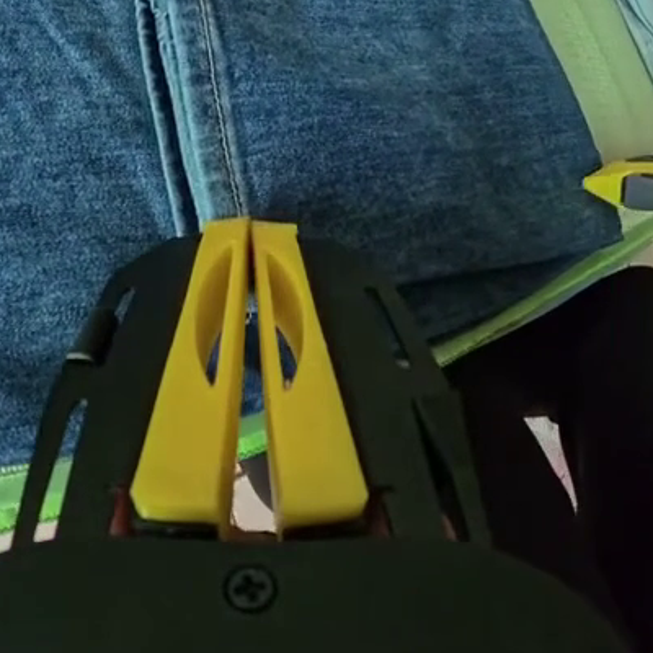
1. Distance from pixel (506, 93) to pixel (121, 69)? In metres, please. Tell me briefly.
About 0.410 m.
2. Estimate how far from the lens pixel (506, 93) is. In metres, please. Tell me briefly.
Maybe 0.462 m.
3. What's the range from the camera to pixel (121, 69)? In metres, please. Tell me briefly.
Somewhere near 0.315 m.
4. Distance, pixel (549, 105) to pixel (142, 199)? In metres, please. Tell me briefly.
Approximately 0.481 m.
